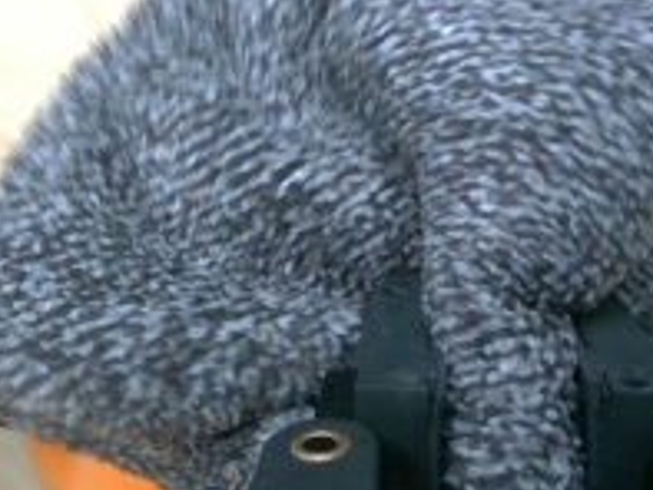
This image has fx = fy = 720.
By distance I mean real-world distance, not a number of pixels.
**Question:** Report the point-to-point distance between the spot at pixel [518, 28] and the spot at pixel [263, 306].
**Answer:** 48 millimeters.

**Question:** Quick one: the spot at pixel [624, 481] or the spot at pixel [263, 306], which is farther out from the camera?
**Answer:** The spot at pixel [263, 306].

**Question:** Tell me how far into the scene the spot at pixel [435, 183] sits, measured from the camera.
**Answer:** 87 millimeters.

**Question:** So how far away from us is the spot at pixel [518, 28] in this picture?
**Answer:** 89 millimeters.

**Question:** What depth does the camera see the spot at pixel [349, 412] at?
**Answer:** 81 millimeters.

